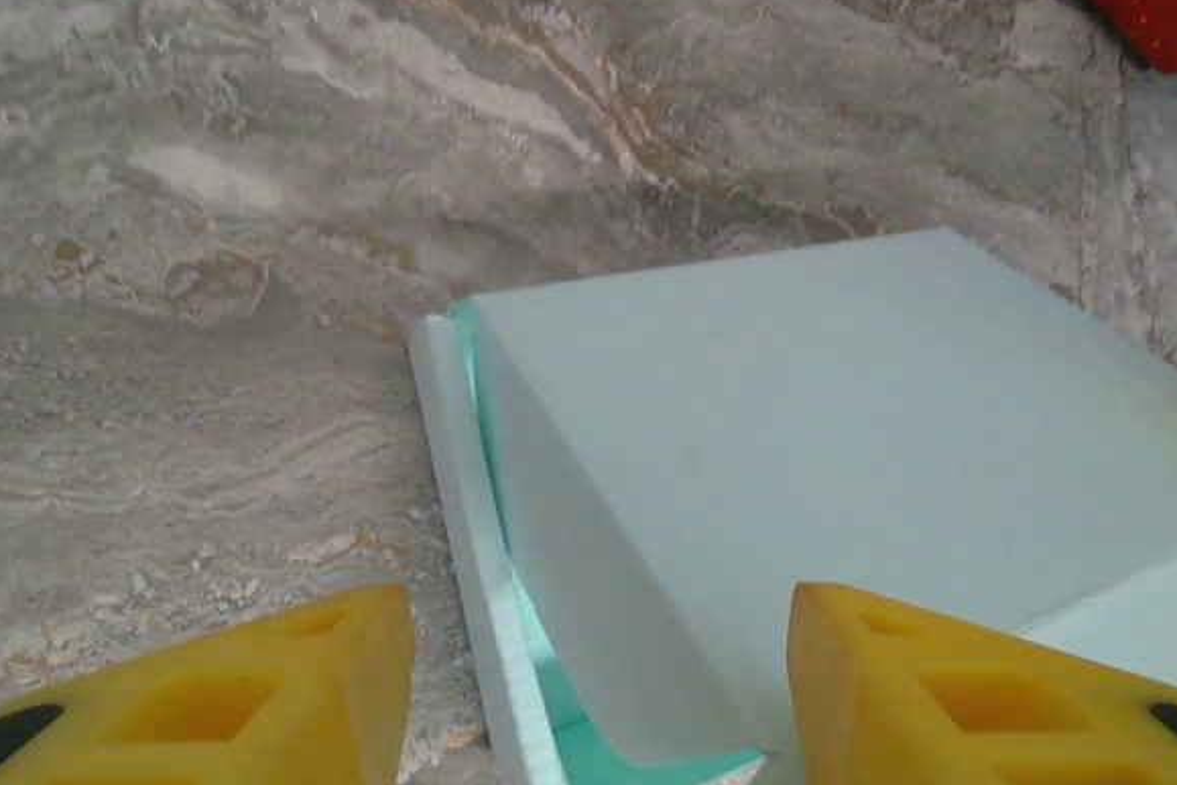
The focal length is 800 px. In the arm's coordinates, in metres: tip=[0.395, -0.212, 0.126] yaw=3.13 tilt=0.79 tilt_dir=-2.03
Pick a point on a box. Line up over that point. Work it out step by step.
Box: pixel (801, 434)
Going straight down, the gripper lands at: (417, 581)
Offset right in the picture ≈ 0.054 m
Offset up in the picture ≈ 0.029 m
Picture right, in the arm's axes = (cos(yaw), sin(yaw)) = (cos(3.13), sin(3.13)) = (-1.000, 0.012)
Picture up, in the arm's axes = (-sin(yaw), cos(yaw)) = (-0.012, -1.000)
Move = offset right * picture right + offset up * picture up = 0.054 * (-1.000, 0.012) + 0.029 * (-0.012, -1.000) = (-0.054, -0.028) m
Goal = tip + move = (0.395, -0.212) + (-0.054, -0.028) = (0.341, -0.240) m
Length of the move = sqrt((-0.054)^2 + (-0.028)^2) = 0.061 m
Already lined up (within 0.02 m)? 0.061 >= 0.02, so no
